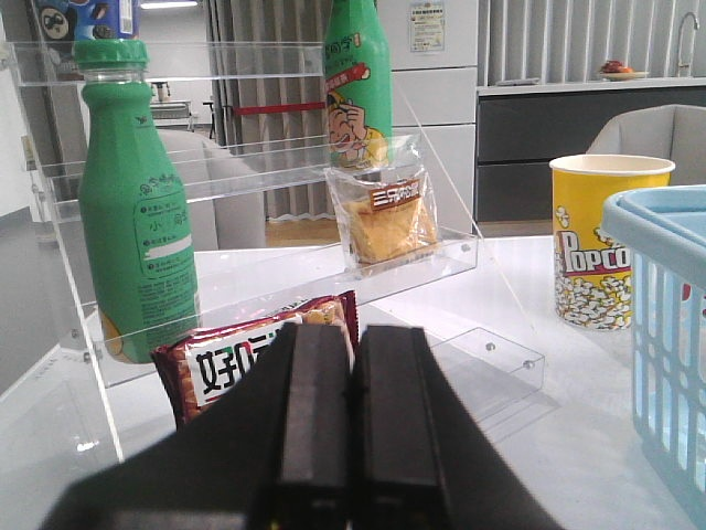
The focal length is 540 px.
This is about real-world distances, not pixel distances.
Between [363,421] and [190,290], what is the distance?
0.310 metres

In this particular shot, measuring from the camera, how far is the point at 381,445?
7.6 centimetres

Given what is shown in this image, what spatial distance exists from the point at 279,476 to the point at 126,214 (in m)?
0.293

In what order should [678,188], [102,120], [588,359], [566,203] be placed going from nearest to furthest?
[102,120], [678,188], [588,359], [566,203]

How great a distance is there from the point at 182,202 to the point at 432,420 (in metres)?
0.306

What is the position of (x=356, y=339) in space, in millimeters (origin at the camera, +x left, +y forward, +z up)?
(-2, 395, -72)

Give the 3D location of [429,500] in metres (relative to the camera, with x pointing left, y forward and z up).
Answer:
(-0.010, 0.069, -0.033)

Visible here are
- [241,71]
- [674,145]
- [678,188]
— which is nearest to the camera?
[678,188]

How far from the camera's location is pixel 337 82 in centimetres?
50.1

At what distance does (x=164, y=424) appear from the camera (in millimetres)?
468

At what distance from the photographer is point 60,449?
0.440 m

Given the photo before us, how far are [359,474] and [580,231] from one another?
0.551 m

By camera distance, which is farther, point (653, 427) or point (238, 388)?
point (653, 427)

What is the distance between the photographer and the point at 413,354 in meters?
0.101

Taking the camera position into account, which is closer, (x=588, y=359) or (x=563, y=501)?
(x=563, y=501)

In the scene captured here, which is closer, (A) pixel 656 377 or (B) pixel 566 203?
(A) pixel 656 377

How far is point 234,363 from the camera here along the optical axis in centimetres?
33.6

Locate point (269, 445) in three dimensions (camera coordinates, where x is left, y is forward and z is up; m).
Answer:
(0.012, 0.074, -0.028)

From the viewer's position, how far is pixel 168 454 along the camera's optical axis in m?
0.069

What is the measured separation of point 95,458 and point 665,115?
173.9 cm

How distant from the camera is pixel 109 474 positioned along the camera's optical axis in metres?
0.064

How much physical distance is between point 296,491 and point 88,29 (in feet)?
1.491

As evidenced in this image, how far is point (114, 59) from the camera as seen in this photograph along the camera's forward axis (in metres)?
0.315
